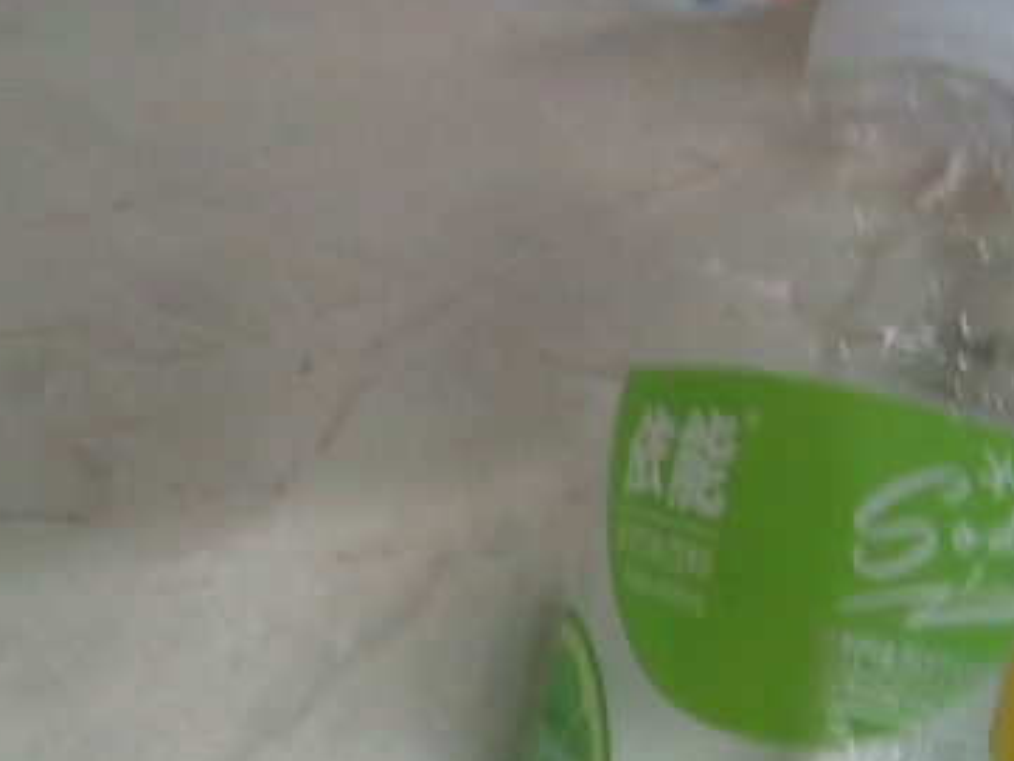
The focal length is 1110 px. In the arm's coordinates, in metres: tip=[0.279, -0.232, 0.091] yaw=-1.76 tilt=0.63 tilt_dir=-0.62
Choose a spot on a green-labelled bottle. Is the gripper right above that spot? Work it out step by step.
Green-labelled bottle: pixel (815, 621)
Spot straight below the gripper: (296, 576)
Offset right in the picture: about 0.048 m
Offset up in the picture: about 0.001 m
Picture right, in the arm's axes = (cos(yaw), sin(yaw)) = (cos(-1.76), sin(-1.76)) = (-0.188, -0.982)
Picture up, in the arm's axes = (-sin(yaw), cos(yaw)) = (0.982, -0.188)
Move = offset right * picture right + offset up * picture up = 0.048 * (-0.188, -0.982) + 0.001 * (0.982, -0.188) = (-0.008, -0.047) m
Goal = tip + move = (0.279, -0.232) + (-0.008, -0.047) = (0.271, -0.279) m
Length of the move = sqrt((-0.008)^2 + (-0.047)^2) = 0.048 m
Lined up (within 0.02 m)? 0.048 >= 0.02, so no
